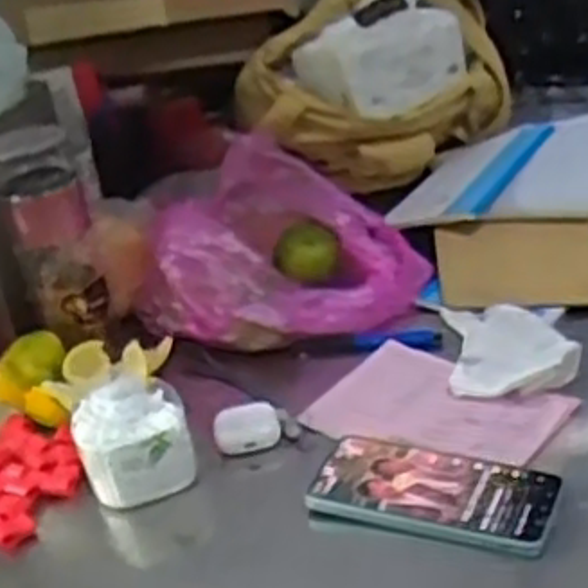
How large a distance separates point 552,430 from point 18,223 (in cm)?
43.5

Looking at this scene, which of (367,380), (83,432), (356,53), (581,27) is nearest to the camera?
(83,432)

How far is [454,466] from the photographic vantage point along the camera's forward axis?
72.3 centimetres

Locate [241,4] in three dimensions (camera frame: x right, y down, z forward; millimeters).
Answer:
(-52, -292, 1169)

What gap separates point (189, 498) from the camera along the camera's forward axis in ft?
2.494

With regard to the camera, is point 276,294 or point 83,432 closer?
point 83,432

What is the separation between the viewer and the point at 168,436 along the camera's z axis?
74.5 centimetres

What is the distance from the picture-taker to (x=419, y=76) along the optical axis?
1.162 meters

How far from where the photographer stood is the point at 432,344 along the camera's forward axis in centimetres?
89.0

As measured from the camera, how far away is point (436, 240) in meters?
1.039

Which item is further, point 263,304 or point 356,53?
point 356,53

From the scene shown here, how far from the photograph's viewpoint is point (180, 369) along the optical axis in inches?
36.60

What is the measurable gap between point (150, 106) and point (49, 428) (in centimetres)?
41.5

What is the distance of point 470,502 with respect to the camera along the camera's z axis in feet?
2.255

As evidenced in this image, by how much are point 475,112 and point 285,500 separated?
0.551 meters

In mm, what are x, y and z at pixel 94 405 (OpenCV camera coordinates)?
(-139, 78, 766)

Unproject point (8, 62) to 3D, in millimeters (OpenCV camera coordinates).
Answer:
(-237, -190, 957)

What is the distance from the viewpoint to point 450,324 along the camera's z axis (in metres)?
0.912

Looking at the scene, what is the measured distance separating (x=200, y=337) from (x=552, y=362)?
0.967 feet

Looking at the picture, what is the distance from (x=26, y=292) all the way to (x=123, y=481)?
0.244m

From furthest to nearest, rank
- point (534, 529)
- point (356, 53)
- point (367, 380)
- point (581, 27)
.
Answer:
point (581, 27) > point (356, 53) > point (367, 380) > point (534, 529)

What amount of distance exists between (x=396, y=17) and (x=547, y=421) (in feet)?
1.748

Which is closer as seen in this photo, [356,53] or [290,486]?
[290,486]
